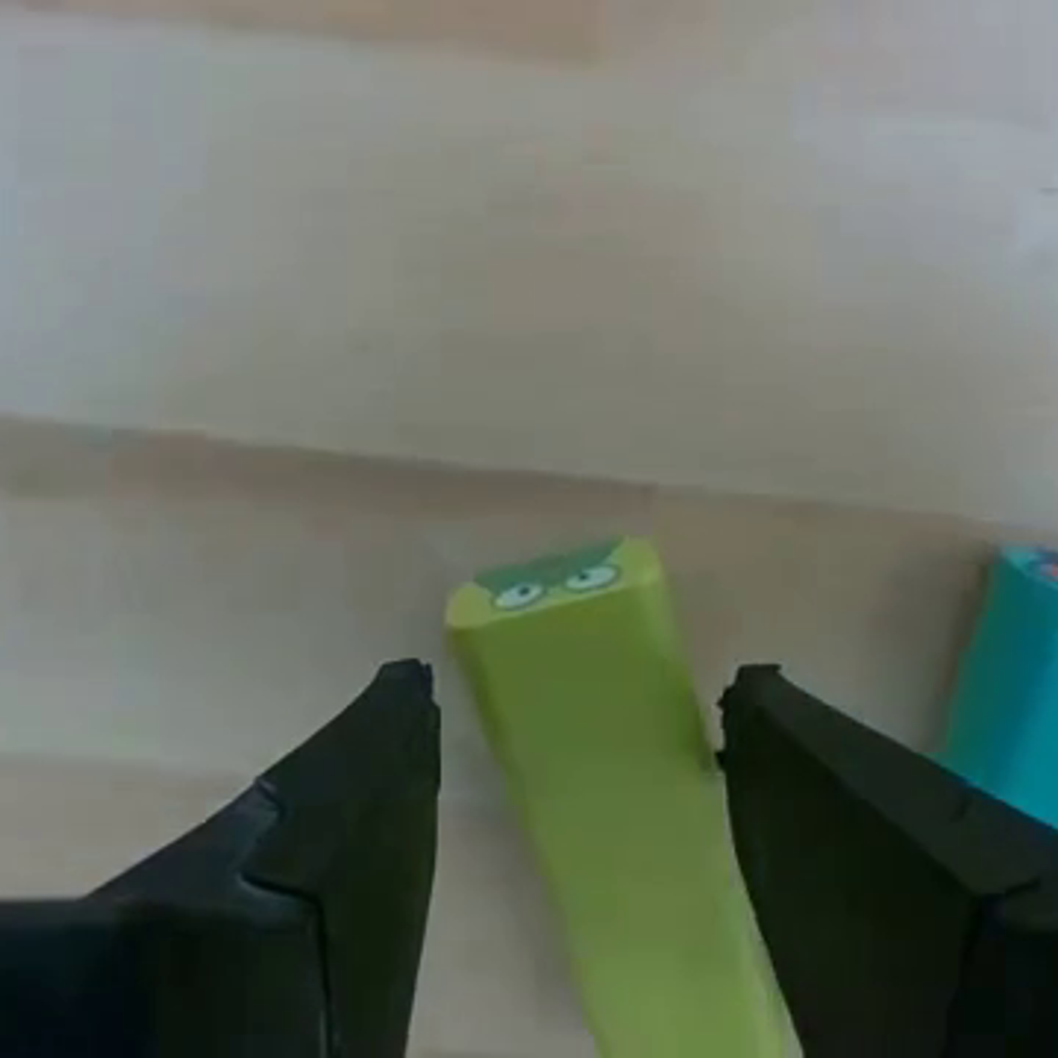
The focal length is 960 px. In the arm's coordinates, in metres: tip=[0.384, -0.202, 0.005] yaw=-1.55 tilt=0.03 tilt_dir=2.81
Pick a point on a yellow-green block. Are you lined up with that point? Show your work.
Yellow-green block: at (562, 630)
Going straight down, the gripper lands at: (584, 704)
Offset right in the image: about -0.003 m
Offset up in the image: about 0.012 m
Image right, in the arm's axes = (cos(yaw), sin(yaw)) = (cos(-1.55), sin(-1.55)) = (0.021, -1.000)
Image up, in the arm's axes = (-sin(yaw), cos(yaw)) = (1.000, 0.021)
Move = offset right * image right + offset up * image up = -0.003 * (0.021, -1.000) + 0.012 * (1.000, 0.021) = (0.012, 0.003) m
Goal = tip + move = (0.384, -0.202) + (0.012, 0.003) = (0.396, -0.199) m
Distance to move = sqrt(0.012^2 + 0.003^2) = 0.012 m
Lined up (within 0.02 m)? 0.012 < 0.02, so yes
